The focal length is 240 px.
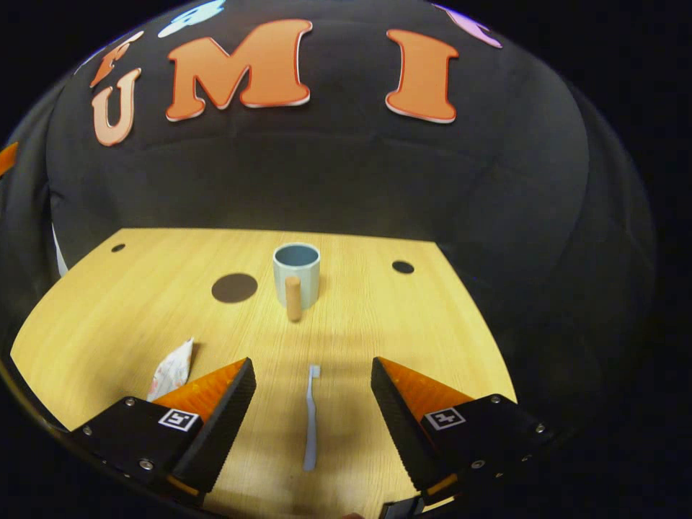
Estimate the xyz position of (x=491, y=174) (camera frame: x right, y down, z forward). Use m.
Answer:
(0.415, -0.262, 0.508)

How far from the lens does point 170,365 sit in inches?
7.80

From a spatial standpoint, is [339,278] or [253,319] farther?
[339,278]

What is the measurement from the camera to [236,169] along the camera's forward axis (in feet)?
1.617

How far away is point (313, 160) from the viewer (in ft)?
1.623

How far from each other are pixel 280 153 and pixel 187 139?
258mm

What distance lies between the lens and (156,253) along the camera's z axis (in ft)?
1.421

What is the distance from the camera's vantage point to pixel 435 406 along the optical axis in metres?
0.082

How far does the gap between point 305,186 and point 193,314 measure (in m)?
0.415

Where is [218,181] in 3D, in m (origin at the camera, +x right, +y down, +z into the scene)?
(-0.326, -0.238, 0.507)

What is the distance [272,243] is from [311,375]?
14.93 inches

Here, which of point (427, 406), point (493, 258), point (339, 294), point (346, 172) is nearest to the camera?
point (427, 406)

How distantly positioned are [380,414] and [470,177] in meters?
0.617

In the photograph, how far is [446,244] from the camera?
2.194ft

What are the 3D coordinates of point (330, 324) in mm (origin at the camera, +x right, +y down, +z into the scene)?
(-22, 112, 341)

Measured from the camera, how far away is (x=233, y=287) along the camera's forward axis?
37.7 centimetres

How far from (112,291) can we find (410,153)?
0.757 m

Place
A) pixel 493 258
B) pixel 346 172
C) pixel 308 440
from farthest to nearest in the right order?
pixel 493 258
pixel 346 172
pixel 308 440

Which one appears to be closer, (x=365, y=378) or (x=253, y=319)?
(x=365, y=378)

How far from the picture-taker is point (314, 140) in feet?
1.497

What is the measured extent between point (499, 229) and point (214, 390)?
779 millimetres

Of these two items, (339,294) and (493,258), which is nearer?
(339,294)

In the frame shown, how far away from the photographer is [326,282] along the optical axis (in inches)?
16.87
